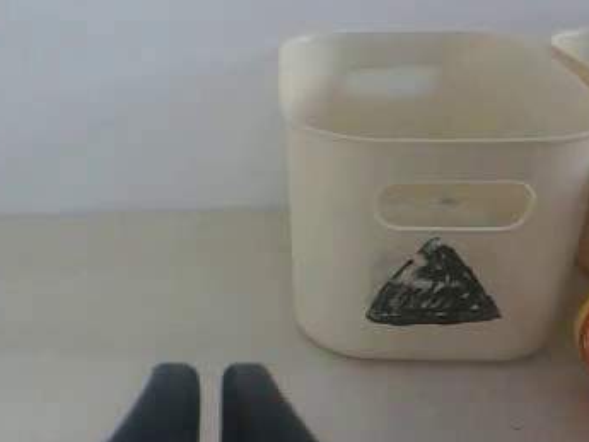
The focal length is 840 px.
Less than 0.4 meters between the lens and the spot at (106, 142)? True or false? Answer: False
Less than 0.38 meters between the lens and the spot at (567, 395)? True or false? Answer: False
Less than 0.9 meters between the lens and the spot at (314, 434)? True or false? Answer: True
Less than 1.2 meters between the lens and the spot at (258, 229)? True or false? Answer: True
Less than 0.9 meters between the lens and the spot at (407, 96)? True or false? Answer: True
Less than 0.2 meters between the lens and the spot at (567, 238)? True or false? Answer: False
